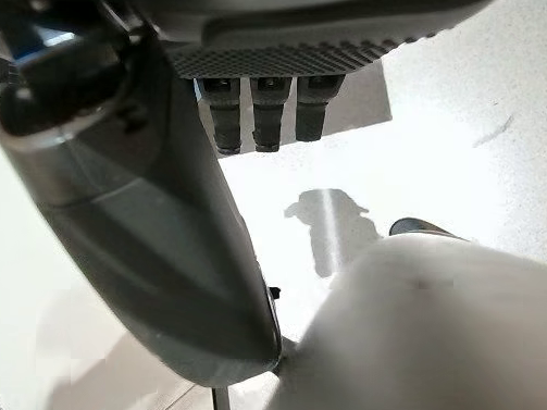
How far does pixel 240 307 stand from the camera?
2.93 inches

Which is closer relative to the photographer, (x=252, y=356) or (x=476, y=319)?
(x=252, y=356)

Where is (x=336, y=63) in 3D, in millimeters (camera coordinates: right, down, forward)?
(15, -34, 82)

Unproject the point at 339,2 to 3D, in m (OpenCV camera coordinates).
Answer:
(0.010, -0.031, 0.053)

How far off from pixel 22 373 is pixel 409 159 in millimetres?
616

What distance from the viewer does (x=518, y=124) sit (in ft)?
1.881

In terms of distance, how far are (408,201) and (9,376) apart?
23.54 inches

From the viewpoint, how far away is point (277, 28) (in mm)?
59

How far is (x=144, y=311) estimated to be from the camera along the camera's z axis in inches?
2.60

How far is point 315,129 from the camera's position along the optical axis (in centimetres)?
17.0

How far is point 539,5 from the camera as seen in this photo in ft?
1.873

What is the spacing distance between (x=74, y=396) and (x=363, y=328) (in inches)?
14.51

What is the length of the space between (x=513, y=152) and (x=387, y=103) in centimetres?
21.3

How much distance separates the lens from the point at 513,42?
1.895 feet

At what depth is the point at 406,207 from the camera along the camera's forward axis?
60.0cm

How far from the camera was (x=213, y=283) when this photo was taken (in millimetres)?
68

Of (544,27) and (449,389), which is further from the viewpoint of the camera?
(544,27)

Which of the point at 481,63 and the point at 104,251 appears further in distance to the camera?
the point at 481,63

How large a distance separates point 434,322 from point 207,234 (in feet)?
0.312

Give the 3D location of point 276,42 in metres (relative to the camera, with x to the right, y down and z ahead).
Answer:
(0.000, -0.032, 0.065)

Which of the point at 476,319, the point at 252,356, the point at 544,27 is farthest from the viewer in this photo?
the point at 544,27

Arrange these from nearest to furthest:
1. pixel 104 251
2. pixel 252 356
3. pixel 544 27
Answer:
1. pixel 104 251
2. pixel 252 356
3. pixel 544 27

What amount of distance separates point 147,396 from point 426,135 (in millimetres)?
603
